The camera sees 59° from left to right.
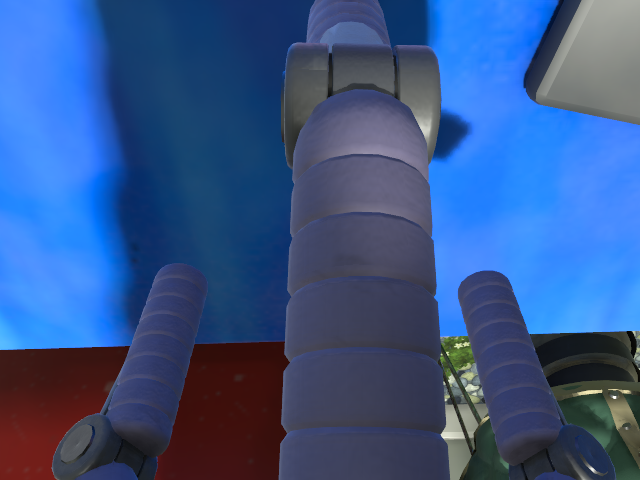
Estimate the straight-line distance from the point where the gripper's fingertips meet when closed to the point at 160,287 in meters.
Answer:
0.046

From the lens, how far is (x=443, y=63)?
0.187 metres

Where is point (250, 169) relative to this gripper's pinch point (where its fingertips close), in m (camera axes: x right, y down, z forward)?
(-0.030, -0.025, 0.084)

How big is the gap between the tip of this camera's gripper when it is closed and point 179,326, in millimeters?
42

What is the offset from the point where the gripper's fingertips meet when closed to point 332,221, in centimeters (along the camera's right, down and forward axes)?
(-0.3, 0.0, -8.1)

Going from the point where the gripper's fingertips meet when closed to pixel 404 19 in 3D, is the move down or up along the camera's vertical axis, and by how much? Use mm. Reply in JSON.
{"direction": "up", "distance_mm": 67}

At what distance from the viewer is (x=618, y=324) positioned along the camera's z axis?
0.270 metres

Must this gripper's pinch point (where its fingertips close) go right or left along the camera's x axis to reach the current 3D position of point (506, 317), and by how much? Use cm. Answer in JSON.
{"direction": "right", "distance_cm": 4.0}

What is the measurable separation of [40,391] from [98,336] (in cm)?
33.1

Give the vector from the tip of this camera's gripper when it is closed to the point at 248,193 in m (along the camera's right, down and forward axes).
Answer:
(-0.032, -0.016, 0.092)

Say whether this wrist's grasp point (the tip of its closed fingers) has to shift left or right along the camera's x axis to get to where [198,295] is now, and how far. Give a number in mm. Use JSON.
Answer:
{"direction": "left", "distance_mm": 34}

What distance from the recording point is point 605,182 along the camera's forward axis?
0.217 m

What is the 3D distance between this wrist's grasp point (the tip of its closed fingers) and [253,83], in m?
0.084

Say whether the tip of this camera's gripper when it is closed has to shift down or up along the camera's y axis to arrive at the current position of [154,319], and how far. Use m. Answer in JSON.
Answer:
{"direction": "down", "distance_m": 0.020}

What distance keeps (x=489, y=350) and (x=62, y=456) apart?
9.2 centimetres

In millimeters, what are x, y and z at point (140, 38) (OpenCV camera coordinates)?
(-58, -65, 183)

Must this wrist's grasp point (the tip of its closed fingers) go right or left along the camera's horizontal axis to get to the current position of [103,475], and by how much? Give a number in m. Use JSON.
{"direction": "left", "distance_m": 0.044}

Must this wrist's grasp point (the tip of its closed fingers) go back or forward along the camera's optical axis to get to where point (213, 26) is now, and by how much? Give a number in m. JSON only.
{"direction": "forward", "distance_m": 0.049}

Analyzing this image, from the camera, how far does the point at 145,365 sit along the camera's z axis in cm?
12.2

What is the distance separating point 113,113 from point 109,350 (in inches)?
17.29
